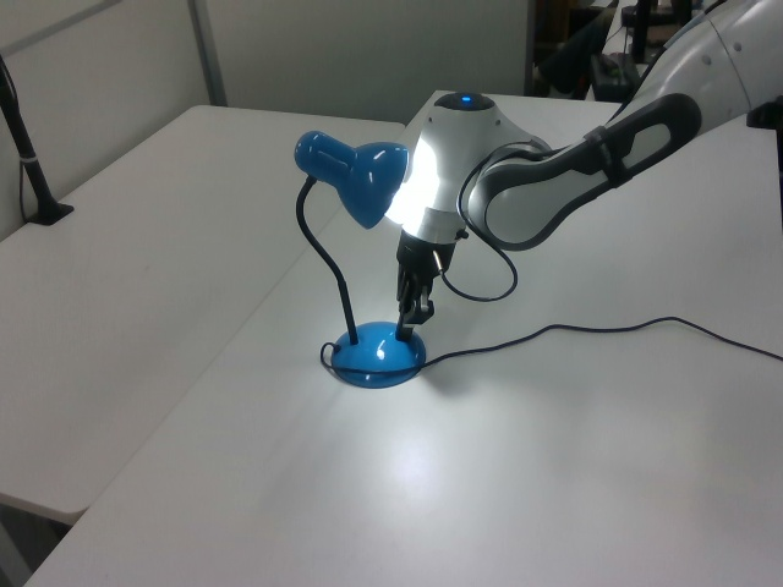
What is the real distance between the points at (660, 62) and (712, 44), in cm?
5.4
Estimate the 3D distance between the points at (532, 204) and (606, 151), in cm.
9.3
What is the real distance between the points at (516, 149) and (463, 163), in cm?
6.4
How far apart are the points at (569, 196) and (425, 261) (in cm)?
22.9
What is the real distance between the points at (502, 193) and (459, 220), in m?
0.133
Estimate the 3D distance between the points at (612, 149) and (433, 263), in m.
0.282
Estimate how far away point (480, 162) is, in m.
0.895
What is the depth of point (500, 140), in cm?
88.5
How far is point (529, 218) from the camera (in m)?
0.809
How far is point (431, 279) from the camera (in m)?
0.983
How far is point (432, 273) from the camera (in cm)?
97.7
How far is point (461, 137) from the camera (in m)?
0.866
